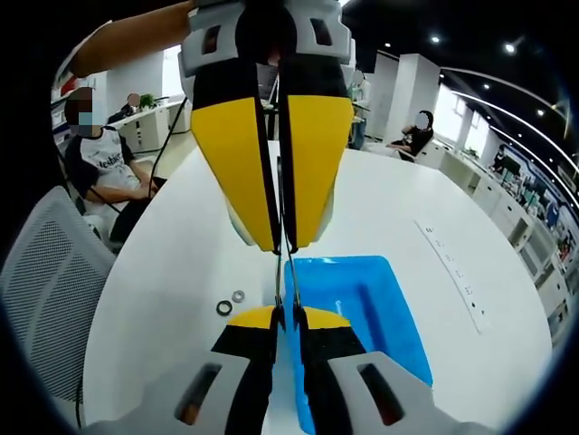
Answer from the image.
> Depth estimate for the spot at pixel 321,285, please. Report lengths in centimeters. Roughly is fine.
about 22 cm
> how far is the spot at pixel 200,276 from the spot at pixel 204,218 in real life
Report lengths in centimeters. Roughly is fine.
about 12 cm
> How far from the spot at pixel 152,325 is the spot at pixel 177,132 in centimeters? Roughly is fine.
about 449 cm
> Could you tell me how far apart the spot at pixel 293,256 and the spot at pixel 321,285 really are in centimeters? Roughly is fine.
about 6 cm
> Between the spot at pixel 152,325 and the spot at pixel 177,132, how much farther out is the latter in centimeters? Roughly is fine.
about 321 cm
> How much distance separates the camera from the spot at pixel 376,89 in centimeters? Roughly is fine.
about 331 cm
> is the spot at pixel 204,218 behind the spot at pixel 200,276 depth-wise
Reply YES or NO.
YES
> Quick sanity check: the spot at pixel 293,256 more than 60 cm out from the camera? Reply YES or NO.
NO
